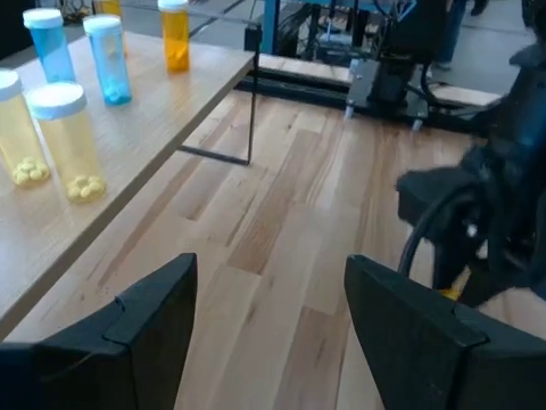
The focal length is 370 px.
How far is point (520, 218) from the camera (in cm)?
23.4
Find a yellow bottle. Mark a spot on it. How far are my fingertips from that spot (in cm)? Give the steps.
Where the fingertips would meet: at (278, 272), depth ≈ 11.0 cm
Yellow bottle: at (56, 100), depth ≈ 17.6 cm
Forward = object depth − fingertip depth = 17.6 − 11.0 = 6.6 cm
Right of the fingertips ≈ -10.1 cm
Down from the fingertips ≈ -7.1 cm
Distance = √(forward² + right² + down²) = √(6.6² + (-10.1)² + (-7.1)²) = 14.0 cm
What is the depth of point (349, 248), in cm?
38.6
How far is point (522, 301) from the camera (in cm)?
34.3
